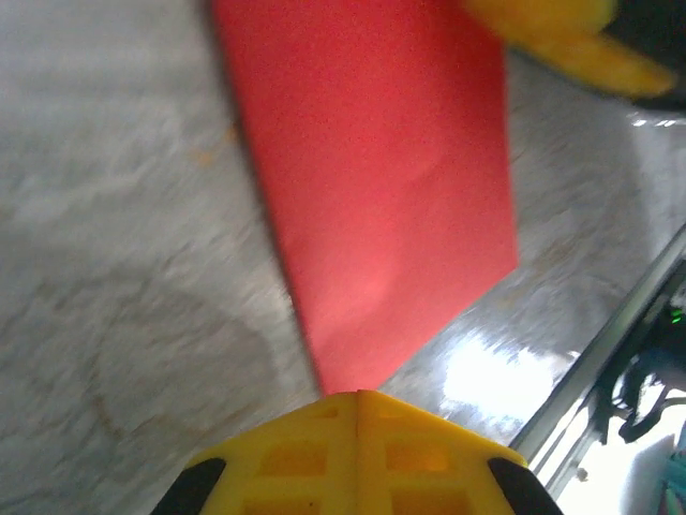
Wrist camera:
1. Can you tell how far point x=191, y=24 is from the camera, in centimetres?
7.0 cm
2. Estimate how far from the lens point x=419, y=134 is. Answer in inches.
4.4 in
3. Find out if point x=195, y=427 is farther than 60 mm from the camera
yes
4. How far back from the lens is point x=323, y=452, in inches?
2.8 in
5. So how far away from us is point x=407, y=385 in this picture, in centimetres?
13.4 cm
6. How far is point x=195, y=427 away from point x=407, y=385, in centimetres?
6.9 cm
